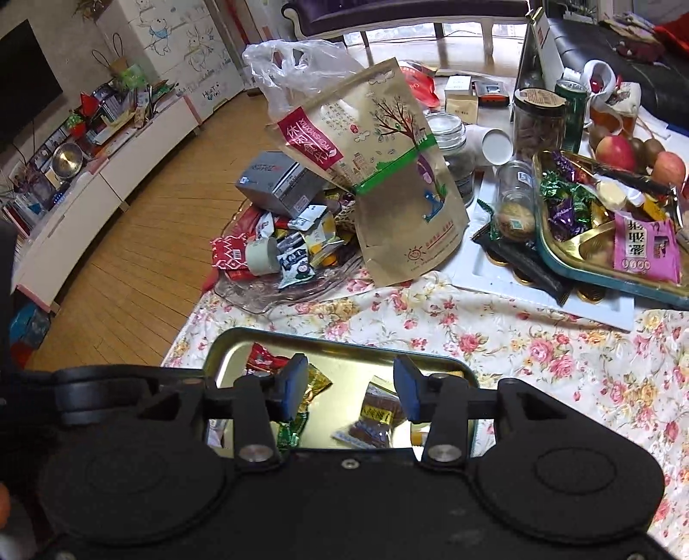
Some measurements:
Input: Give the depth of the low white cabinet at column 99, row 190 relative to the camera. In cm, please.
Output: 125
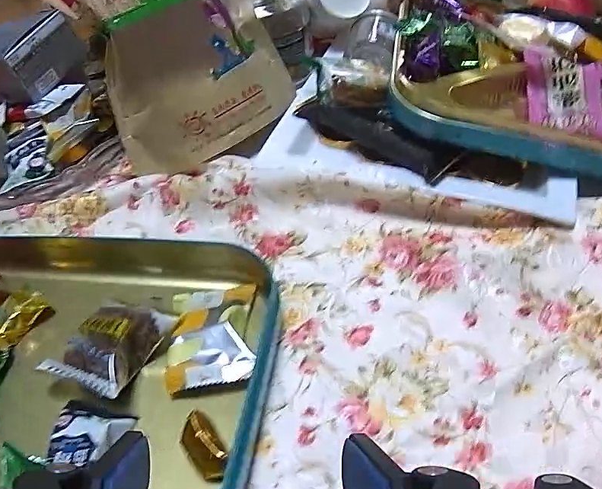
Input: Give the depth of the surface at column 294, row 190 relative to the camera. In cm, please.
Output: 38
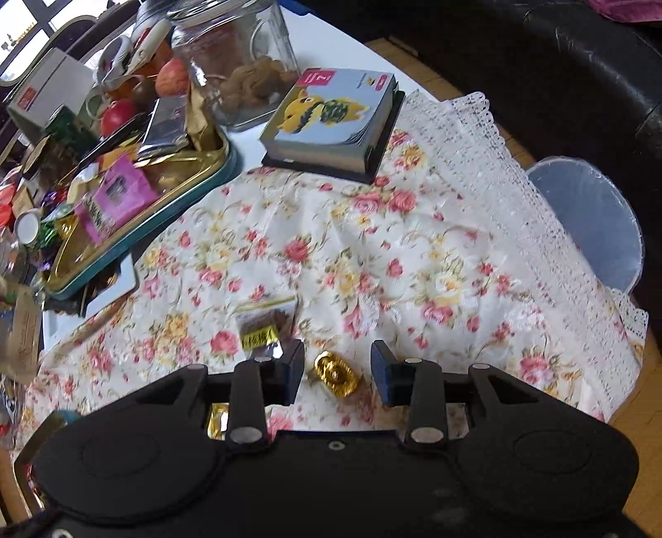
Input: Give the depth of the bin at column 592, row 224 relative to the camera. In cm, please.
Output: 32
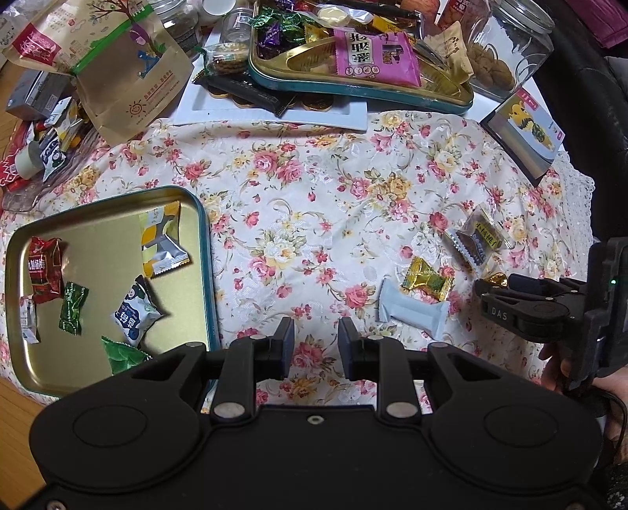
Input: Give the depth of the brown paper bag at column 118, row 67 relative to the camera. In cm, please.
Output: 22
